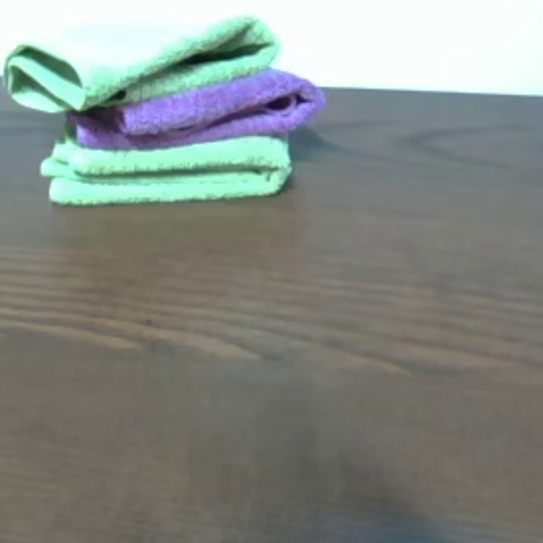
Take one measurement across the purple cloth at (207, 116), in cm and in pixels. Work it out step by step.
Actual span ≈ 16.1 cm
Opposite edges: (82, 145), (321, 91)
Span in the image = √((321 - 82)² + (145 - 91)²) = 245 px
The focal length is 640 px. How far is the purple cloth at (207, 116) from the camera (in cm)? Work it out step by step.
Depth = focal length · actual span / span in the image = 640 · 16.1 / 245 = 42.1 cm
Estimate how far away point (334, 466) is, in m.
0.273
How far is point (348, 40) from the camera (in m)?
0.585
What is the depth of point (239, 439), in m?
0.285
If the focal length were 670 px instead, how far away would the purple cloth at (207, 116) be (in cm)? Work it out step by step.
Depth = focal length · actual span / span in the image = 670 · 16.1 / 245 = 44.0 cm
